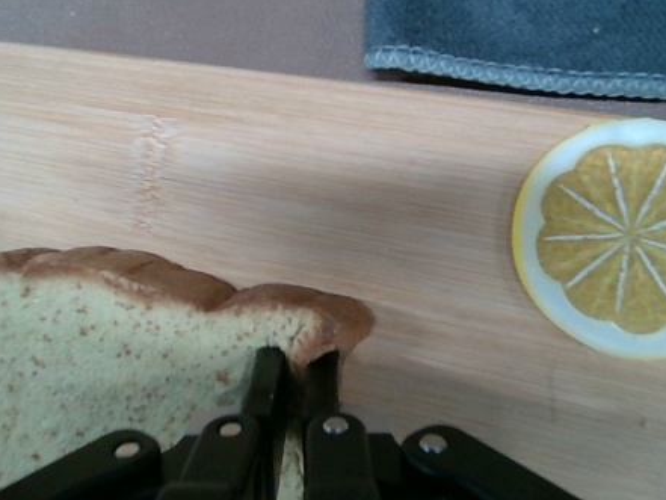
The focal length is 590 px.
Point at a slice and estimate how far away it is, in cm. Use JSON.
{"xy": [53, 351], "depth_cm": 16.7}
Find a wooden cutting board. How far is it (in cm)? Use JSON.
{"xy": [369, 192], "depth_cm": 16.1}
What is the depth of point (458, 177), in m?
0.155
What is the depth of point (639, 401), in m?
0.146
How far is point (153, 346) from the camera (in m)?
0.160
